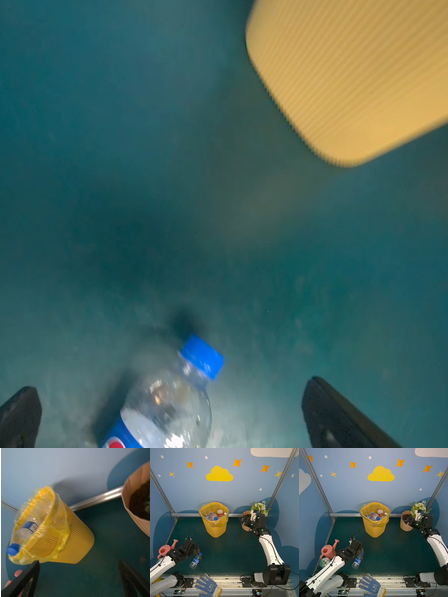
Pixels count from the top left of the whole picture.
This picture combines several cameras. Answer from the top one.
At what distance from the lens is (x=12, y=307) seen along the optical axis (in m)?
0.172

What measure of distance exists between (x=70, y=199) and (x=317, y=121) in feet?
0.795

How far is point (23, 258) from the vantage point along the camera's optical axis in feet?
0.599

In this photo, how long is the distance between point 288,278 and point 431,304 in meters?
0.164

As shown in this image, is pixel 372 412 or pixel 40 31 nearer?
pixel 40 31

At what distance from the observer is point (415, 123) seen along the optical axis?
0.250 meters

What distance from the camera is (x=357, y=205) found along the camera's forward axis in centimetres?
31.8

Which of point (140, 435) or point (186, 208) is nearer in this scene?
point (140, 435)

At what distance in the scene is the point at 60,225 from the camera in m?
0.199

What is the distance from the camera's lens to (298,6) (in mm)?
245

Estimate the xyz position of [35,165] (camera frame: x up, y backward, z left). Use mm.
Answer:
(48, -202, 164)

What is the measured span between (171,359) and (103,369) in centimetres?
5.6

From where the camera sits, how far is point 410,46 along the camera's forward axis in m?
0.209

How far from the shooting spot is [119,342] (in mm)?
197

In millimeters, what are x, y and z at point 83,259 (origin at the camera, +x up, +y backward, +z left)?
(-28, -200, 119)

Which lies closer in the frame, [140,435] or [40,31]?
[140,435]

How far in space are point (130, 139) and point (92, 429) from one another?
0.232 meters
